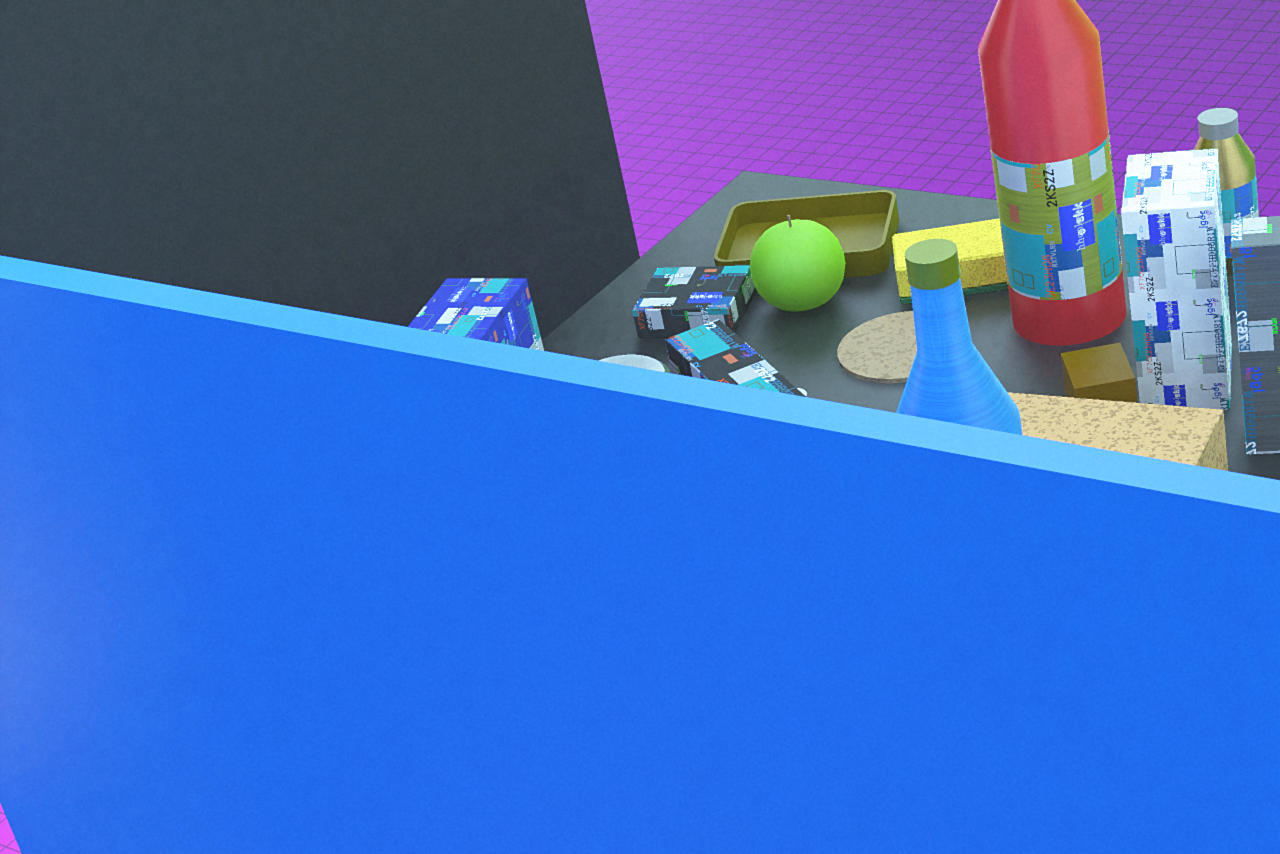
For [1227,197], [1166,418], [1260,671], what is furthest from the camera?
[1227,197]

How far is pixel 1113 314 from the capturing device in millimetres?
1829

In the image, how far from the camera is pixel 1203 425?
1549 millimetres

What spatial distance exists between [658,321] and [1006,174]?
0.330m

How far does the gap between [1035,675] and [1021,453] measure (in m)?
0.105

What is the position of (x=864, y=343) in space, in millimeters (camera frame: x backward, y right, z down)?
(-1884, 177, -66)

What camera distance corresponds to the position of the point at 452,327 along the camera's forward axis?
5.467ft

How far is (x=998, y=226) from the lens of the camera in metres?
1.945

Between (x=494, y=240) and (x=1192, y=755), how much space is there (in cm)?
130.0

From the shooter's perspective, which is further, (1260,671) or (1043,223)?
(1043,223)

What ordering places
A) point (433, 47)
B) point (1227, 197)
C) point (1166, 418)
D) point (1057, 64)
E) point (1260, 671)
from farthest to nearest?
1. point (433, 47)
2. point (1227, 197)
3. point (1057, 64)
4. point (1166, 418)
5. point (1260, 671)

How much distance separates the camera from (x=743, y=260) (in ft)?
6.574

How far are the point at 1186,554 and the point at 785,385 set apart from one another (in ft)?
2.918

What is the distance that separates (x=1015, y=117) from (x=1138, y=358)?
0.199m

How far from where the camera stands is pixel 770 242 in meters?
1.926

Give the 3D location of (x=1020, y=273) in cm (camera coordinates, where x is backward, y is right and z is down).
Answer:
(-181.8, 29.0, -11.7)

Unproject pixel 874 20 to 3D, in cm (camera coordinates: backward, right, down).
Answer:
(-469.1, 46.0, -79.8)

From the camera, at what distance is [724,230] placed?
2059mm

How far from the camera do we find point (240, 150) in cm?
189.6

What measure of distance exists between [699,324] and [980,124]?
235.3 centimetres

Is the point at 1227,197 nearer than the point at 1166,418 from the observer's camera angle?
No

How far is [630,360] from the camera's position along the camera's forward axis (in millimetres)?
1869

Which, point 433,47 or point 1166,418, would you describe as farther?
point 433,47
